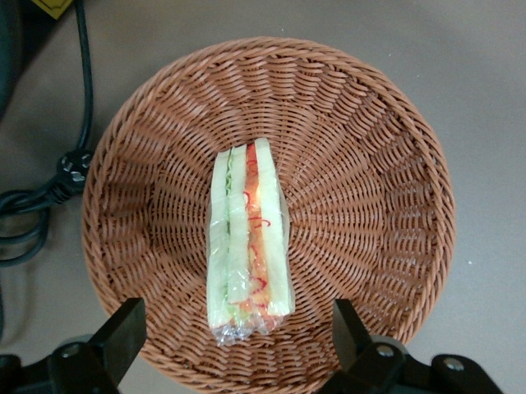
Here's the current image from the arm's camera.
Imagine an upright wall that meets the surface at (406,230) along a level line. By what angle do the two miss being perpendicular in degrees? About 62°
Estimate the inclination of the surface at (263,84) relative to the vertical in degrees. About 27°
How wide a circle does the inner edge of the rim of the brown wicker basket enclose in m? About 0.269 m
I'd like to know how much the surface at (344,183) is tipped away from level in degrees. About 6°
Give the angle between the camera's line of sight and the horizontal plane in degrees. About 87°
